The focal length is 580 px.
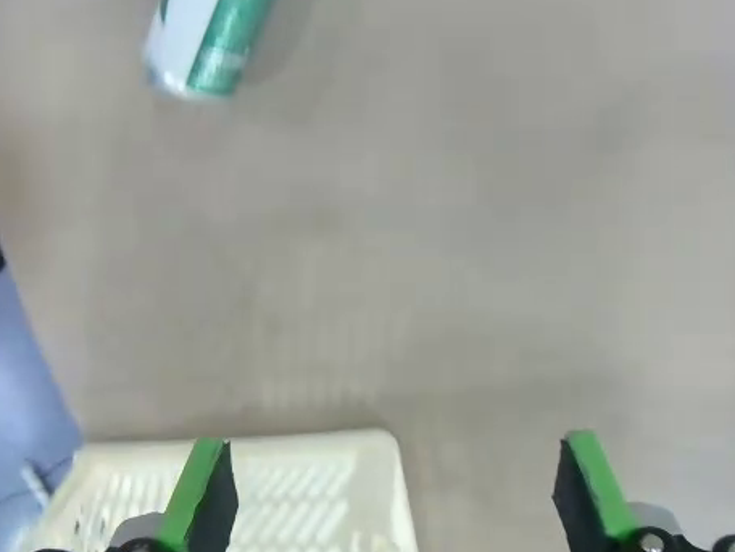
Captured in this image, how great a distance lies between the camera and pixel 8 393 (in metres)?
1.517

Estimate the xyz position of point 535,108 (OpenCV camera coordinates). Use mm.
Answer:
(86, -86, 285)

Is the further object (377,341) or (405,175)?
(377,341)

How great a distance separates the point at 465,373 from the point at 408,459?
78 millimetres

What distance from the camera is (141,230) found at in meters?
0.333

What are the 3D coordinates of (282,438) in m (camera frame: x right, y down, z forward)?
(-0.057, 0.109, 0.383)

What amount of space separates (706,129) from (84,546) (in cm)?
44.0

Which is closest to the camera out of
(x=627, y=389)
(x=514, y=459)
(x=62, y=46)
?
(x=62, y=46)

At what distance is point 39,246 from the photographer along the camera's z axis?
0.344 metres

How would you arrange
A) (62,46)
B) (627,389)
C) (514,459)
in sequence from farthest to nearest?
1. (514,459)
2. (627,389)
3. (62,46)

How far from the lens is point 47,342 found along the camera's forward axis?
37.5cm

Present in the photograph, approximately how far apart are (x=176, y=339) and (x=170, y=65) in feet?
0.592

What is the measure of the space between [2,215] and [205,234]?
0.152 m

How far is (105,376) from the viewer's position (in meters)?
0.380

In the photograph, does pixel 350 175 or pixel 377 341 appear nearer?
pixel 350 175

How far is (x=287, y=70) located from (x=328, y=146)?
0.149ft

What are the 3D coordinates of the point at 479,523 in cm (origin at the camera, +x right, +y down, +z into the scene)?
(8.3, 18.3, 40.2)

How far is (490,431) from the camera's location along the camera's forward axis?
366 millimetres

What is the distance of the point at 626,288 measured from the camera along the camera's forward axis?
0.319m

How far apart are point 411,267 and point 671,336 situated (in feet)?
0.554

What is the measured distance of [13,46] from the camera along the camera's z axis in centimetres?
29.2

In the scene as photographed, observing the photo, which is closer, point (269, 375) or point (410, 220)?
point (410, 220)

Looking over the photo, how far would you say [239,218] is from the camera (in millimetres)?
324
